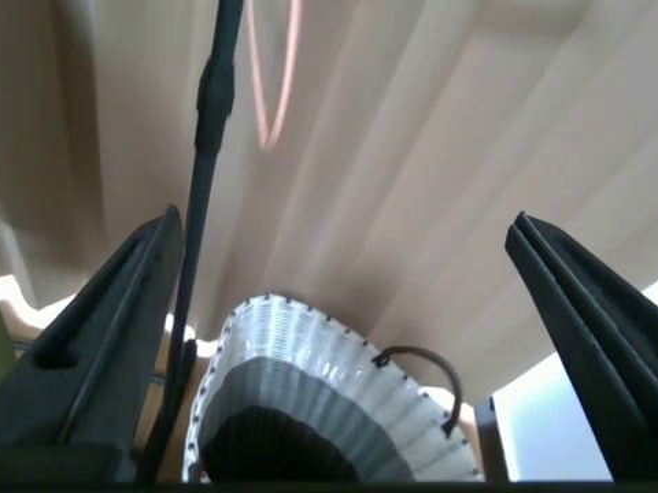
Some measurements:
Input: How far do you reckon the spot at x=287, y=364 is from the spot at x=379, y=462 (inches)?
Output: 9.2 inches
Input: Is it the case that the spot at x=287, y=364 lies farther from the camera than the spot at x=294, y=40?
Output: yes
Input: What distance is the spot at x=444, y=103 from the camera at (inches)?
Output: 24.1 inches
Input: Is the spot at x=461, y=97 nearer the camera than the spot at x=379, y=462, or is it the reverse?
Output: the spot at x=461, y=97
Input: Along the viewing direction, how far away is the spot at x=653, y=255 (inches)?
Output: 30.9 inches
